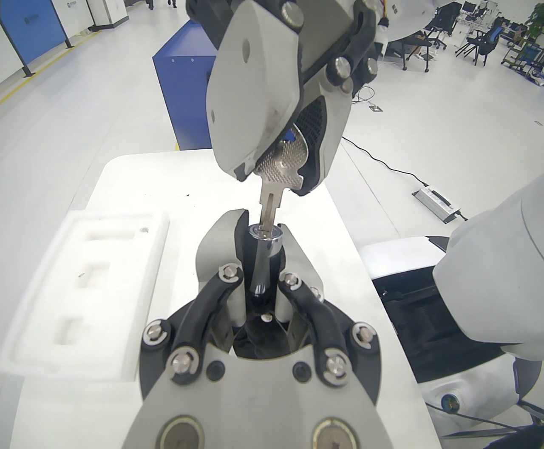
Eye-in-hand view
[request] What's the camera's distance to the spot at (89,136)? Roughly is fine. Say it as you would aloud.
[reply] sixty-six inches
[request] Between the spot at (431,100) and the chrome lock cylinder located at (264,254), which is nearer the lens?
[reply] the chrome lock cylinder located at (264,254)
[request] does the silver key located at (281,169) exceed 7.9 inches in distance from the camera
Answer yes or no.
[reply] no
[request] Give me the direct distance from the chrome lock cylinder located at (264,254) to the spot at (209,207). Roughly is fine. Say it as you would aloud.
[reply] sixteen inches
[request] Now find how far the silver key located at (281,169) is from the spot at (139,444). Roughly is fine. Say it as you would aloud.
[reply] four inches
